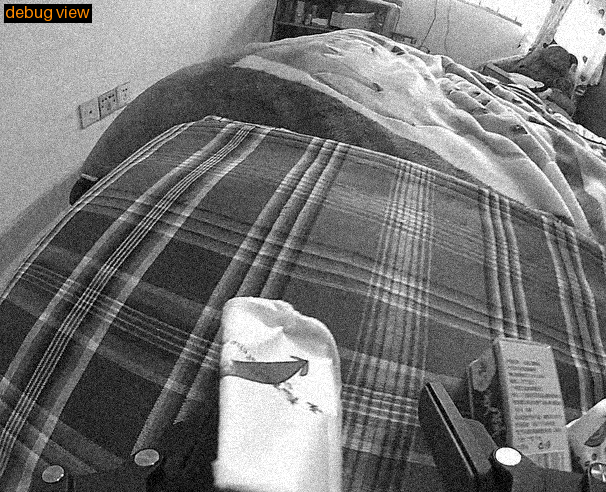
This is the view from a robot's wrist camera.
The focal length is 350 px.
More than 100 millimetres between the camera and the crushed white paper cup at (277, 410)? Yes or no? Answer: no
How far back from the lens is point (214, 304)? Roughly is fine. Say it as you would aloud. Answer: one hundred fifty millimetres
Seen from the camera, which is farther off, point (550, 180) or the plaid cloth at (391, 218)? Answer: point (550, 180)
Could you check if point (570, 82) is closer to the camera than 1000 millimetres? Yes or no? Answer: no
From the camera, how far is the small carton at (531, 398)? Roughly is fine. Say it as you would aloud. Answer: ninety-nine millimetres
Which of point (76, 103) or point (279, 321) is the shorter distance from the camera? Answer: point (279, 321)
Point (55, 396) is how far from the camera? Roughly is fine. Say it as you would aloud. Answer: one hundred six millimetres
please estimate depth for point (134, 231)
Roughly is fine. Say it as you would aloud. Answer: one hundred seventy-six millimetres
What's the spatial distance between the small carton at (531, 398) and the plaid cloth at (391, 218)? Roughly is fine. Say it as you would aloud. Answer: one hundred thirty-eight millimetres
